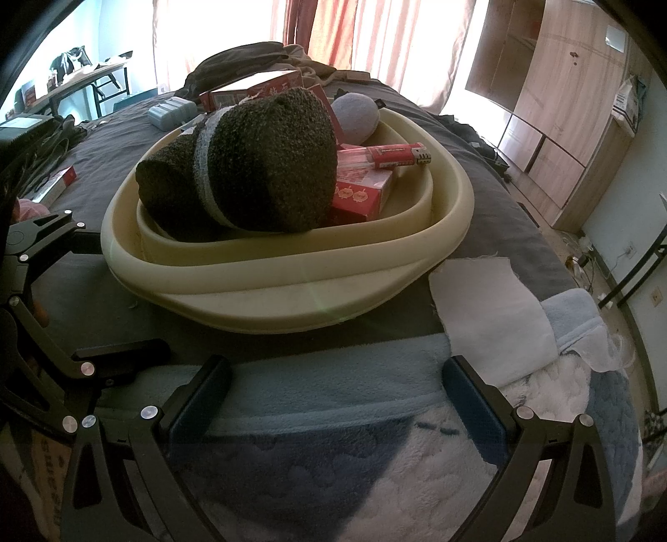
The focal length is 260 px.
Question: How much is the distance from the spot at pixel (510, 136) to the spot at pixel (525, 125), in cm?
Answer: 16.4 centimetres

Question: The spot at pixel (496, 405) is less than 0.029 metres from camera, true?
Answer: no

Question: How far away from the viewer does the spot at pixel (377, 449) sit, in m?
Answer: 0.084 metres

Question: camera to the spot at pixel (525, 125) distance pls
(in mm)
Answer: 1109 millimetres

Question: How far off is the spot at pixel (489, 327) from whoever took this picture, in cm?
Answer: 11.9 centimetres

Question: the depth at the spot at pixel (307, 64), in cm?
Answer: 37.8 centimetres

